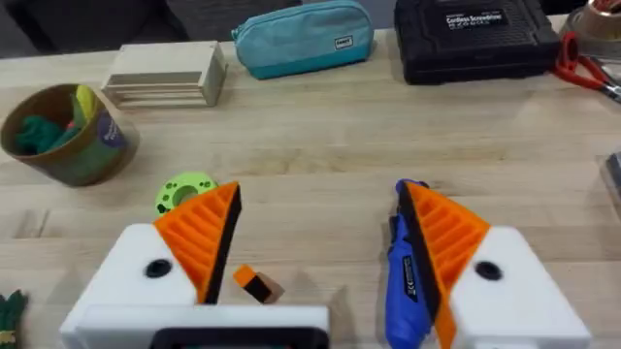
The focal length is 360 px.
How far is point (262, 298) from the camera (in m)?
0.43
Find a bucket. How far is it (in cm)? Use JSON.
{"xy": [79, 163], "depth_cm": 50.5}
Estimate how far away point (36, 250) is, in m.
0.51
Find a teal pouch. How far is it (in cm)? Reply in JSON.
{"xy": [313, 37], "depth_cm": 59.4}
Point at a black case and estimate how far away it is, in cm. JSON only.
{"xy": [497, 43], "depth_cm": 53.5}
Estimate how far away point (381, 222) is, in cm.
47.2
